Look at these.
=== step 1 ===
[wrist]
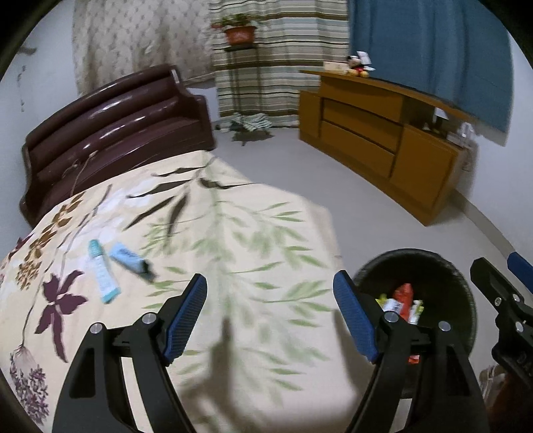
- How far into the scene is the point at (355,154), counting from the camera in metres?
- The depth is 1.27 m.
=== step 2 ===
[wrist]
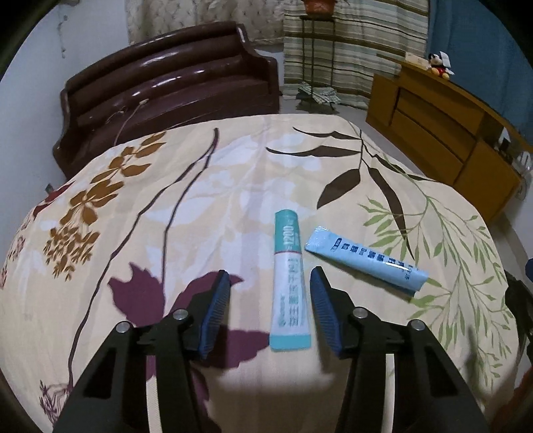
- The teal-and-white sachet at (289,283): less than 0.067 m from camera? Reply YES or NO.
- NO
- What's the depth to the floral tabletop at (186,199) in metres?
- Around 0.18 m.
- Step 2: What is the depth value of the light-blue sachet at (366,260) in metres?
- It's roughly 0.12 m from the lens.
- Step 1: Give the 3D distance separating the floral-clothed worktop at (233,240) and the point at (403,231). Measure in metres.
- 1.08 m
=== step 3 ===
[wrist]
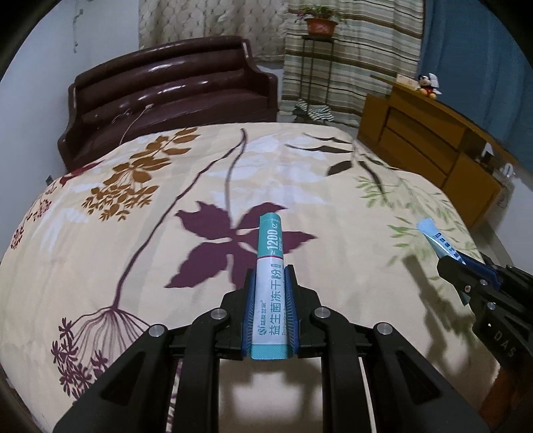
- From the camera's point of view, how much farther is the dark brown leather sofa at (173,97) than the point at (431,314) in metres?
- Roughly 1.31 m.
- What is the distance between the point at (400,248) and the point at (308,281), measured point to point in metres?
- I'd say 0.11 m.
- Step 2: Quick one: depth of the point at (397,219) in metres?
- About 0.15 m.
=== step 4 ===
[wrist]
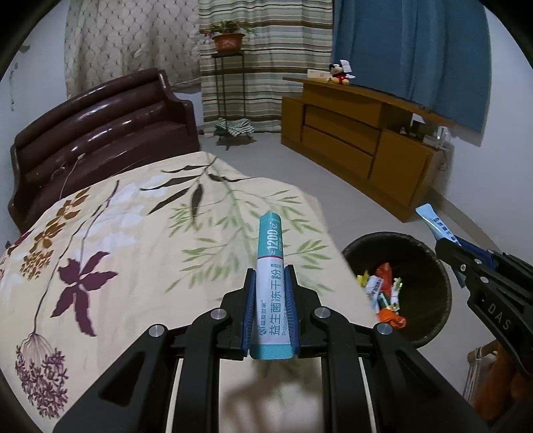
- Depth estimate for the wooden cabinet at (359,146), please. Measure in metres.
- The camera is 1.17 m from the wooden cabinet at (359,146).
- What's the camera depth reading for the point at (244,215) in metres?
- I'd say 0.26 m.
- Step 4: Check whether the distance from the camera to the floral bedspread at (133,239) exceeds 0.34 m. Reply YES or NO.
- NO
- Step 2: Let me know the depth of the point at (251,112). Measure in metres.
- The camera is 1.48 m from the point at (251,112).
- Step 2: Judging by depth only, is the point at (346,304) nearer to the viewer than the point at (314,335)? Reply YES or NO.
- YES
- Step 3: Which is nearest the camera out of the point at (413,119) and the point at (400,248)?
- The point at (400,248) sits closer.
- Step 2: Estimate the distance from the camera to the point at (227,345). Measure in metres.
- Roughly 0.10 m from the viewpoint.
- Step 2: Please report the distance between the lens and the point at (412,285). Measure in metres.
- Close to 0.10 m.
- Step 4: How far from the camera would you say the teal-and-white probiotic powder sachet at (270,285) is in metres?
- Roughly 0.10 m.
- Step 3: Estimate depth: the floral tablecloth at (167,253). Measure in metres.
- Somewhere near 0.16 m.
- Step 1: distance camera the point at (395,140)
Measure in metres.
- It's roughly 0.93 m from the lens.
